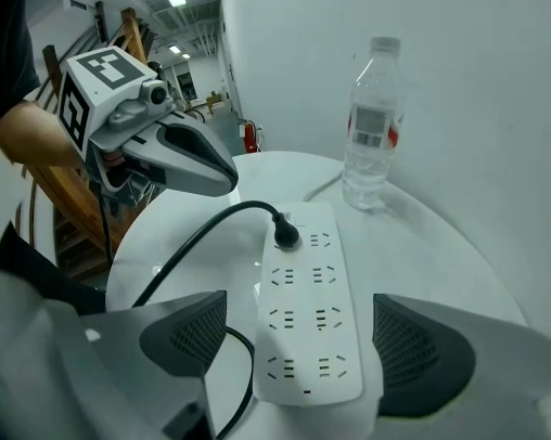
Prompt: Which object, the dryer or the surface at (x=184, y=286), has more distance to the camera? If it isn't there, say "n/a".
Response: n/a

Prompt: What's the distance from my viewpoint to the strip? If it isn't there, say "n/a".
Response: about 140 millimetres

